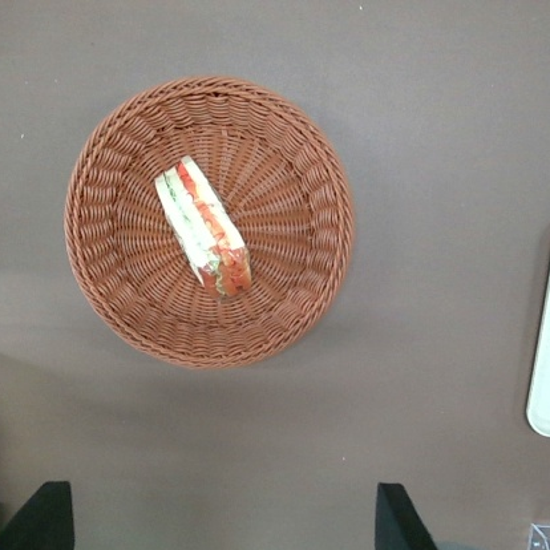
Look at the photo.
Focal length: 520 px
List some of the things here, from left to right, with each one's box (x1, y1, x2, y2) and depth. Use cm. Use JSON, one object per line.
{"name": "brown wicker basket", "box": [65, 77, 353, 368], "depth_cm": 55.5}
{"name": "wrapped sandwich", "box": [155, 157, 251, 299], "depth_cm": 45.5}

